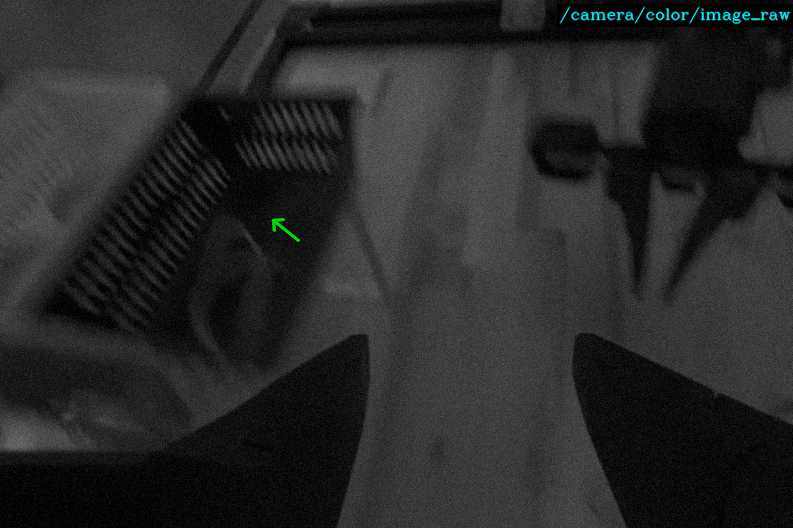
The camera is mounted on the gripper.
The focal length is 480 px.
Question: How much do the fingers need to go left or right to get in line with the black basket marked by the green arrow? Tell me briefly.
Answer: Maybe 4.0 in to the left.

